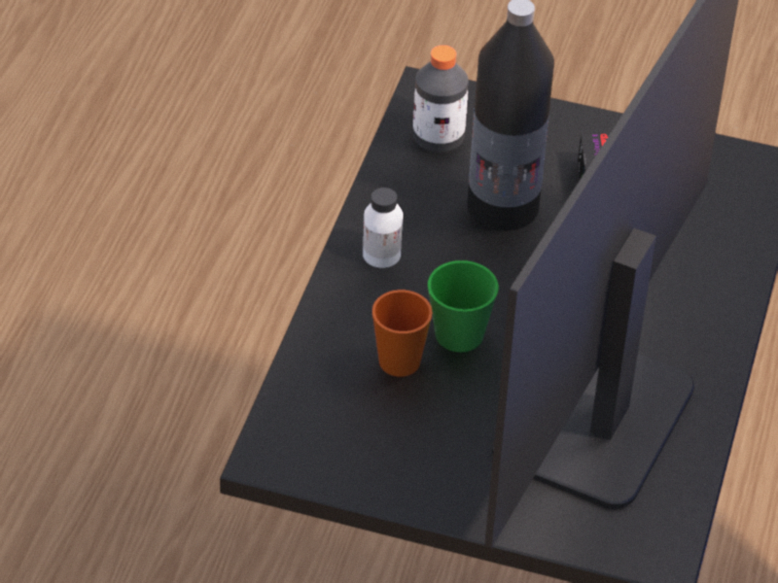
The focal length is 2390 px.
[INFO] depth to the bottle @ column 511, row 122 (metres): 2.76
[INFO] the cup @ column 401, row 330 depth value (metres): 2.73
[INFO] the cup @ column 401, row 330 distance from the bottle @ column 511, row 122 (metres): 0.27
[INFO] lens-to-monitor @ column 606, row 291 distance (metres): 2.48
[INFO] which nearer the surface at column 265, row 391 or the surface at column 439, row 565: surface at column 265, row 391
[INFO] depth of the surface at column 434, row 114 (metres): 2.93
